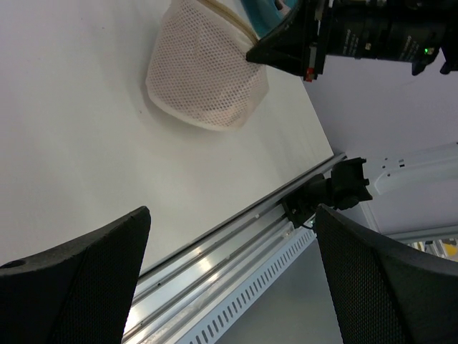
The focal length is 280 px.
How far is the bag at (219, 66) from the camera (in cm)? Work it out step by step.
True span ≈ 16.6 cm
Edge pixels: (154, 47), (267, 81)
Apparent span = √((267 - 154)² + (81 - 47)²) = 118 px
Depth = focal length × true span / apparent span = 280 × 16.6 / 118 = 39.4 cm
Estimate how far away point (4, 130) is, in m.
0.296
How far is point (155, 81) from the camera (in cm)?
39.5
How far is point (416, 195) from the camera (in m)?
0.779
